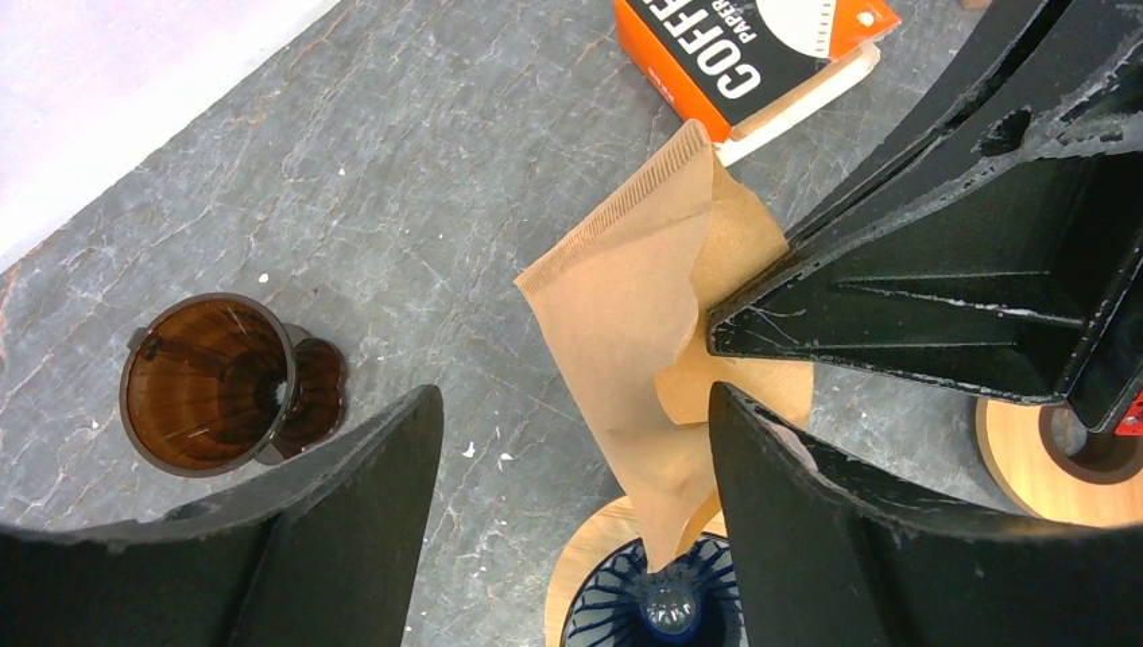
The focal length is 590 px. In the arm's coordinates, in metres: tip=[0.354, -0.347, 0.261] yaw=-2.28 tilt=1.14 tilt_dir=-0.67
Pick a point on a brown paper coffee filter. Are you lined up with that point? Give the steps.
Brown paper coffee filter: at (636, 272)
Going straight down, the gripper lands at: (609, 445)
Gap right in the image ≈ 0.017 m
Gap up in the image ≈ 0.033 m
Image right, in the arm's axes = (cos(yaw), sin(yaw)) = (cos(-2.28), sin(-2.28)) = (-0.651, -0.759)
Image up, in the arm's axes = (-sin(yaw), cos(yaw)) = (0.759, -0.651)
Move = gap right · image right + gap up · image up = 0.017 · (-0.651, -0.759) + 0.033 · (0.759, -0.651) = (0.014, -0.034) m
Target = tip + move = (0.354, -0.347) + (0.014, -0.034) = (0.368, -0.381) m
Length of the move = √(0.014² + (-0.034)²) = 0.037 m
Lined up (within 0.02 m)? 0.037 ≥ 0.02, so no
